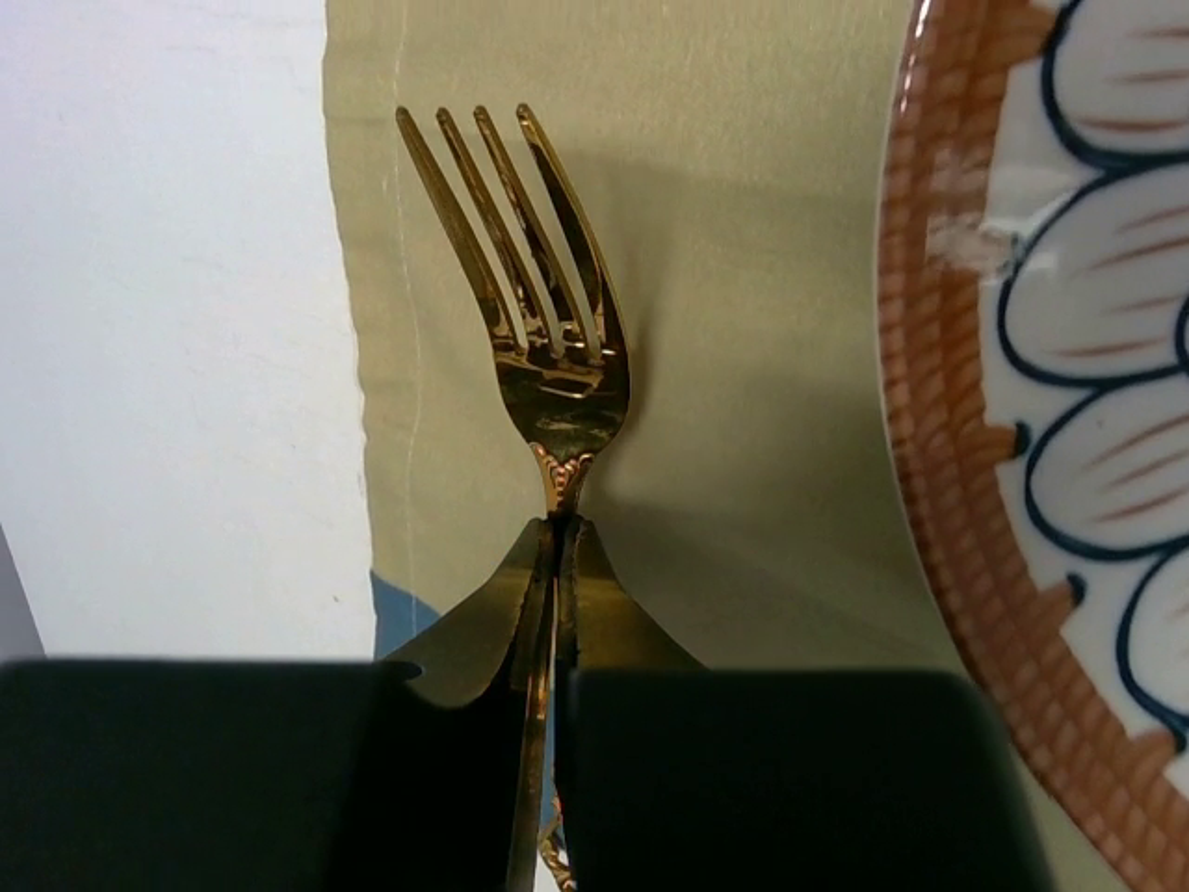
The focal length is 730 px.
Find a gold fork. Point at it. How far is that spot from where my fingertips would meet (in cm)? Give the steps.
Where the fingertips would meet: pixel (564, 538), depth ≈ 14.9 cm
Gold fork: pixel (563, 376), depth ≈ 13.0 cm
Ahead = object depth - fingertip depth = 13.0 - 14.9 = -1.9 cm
Right of the fingertips ≈ 0.1 cm
Down from the fingertips ≈ -3.1 cm
Straight-line distance = sqrt(ahead^2 + right^2 + down^2) = sqrt((-1.9)^2 + 0.1^2 + (-3.1)^2) = 3.6 cm
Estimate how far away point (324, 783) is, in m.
0.03
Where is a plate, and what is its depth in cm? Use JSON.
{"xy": [1033, 209], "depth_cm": 7.8}
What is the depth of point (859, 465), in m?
0.12
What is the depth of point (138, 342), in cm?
25.1
